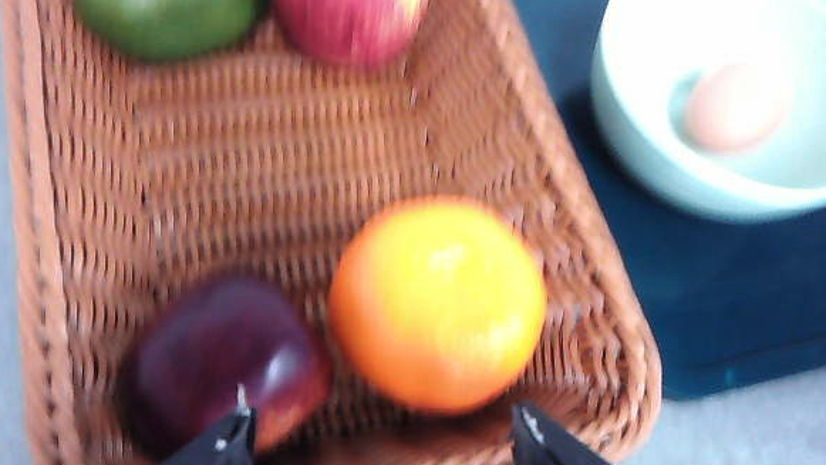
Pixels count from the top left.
Which is the smaller object in reality, the orange at column 438, row 287 or the egg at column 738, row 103?
=> egg
Judging by depth from the camera, is the orange at column 438, row 287 farther or closer than the egg?
=> closer
Reply with right or left: which side of the dark red fruit at column 233, row 333 is the egg on in the image?
=> right
Compared with the basket at column 249, row 157, which side is the orange at column 438, row 287 on in the image, left or right?
=> right
